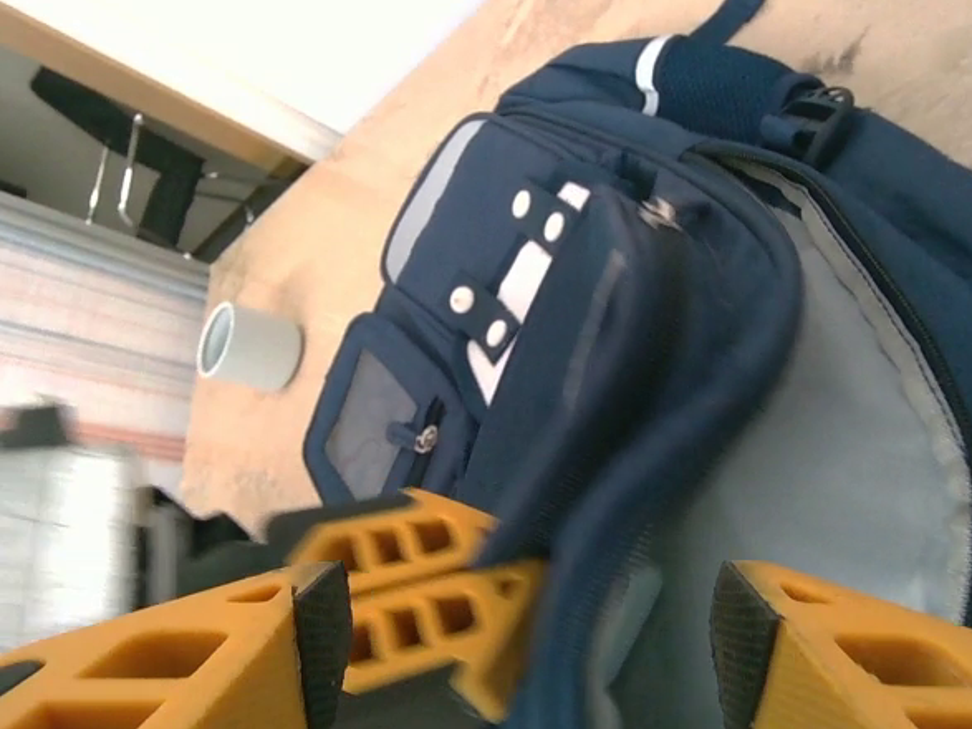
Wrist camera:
For the fingertips to be even with the black buckle, the arm must advance 8.6 inches.
In image space, the end effector points at the black buckle after moving up.
With respect to the gripper tips, the lateral displacement of the black buckle is 4.6 inches right.
